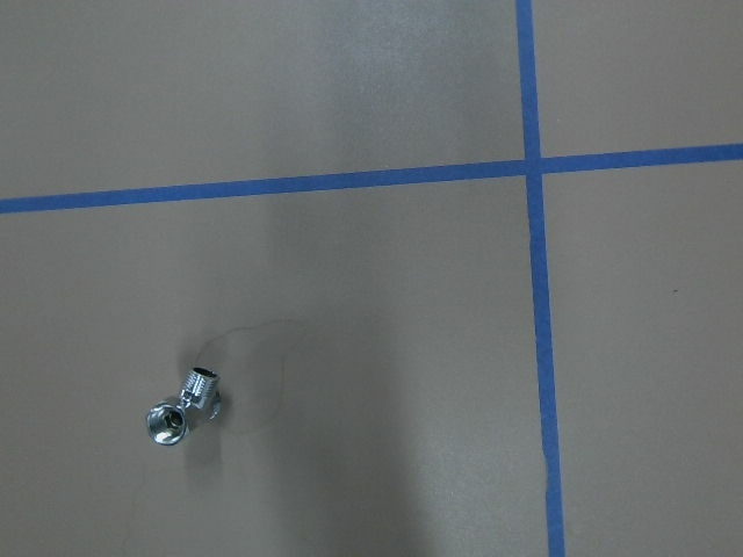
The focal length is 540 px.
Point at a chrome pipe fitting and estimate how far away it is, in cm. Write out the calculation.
Location: (179, 414)
Endpoints: (153, 440), (218, 379)
Span in the image = sqrt((218 - 153)^2 + (440 - 379)^2) = 89 px
Actual span ≈ 5.0 cm
Depth = focal length * actual span / span in the image = 540 * 5.0 / 89 = 30.3 cm
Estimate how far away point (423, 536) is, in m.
0.347
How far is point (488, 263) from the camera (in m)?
0.347
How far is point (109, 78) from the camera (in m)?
0.371
